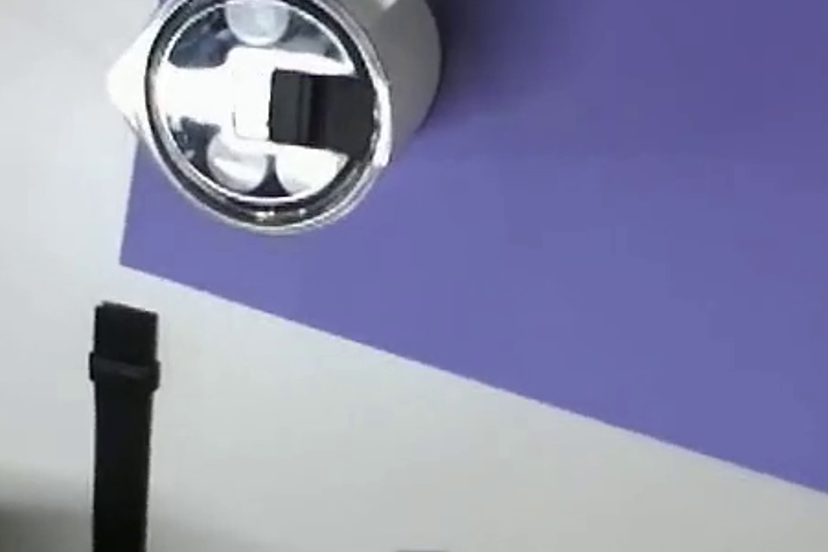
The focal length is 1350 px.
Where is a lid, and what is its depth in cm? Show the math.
Location: (260, 83)
Edges: (144, 101), (383, 101)
Size in the image = 383 − 144 = 239 px
Real size ≈ 8.0 cm
Distance from the camera = focal length × real size / size in the image = 1350 × 8.0 / 239 = 45.2 cm
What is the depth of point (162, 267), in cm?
57.5
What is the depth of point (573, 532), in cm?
60.8
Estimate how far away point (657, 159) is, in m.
0.524
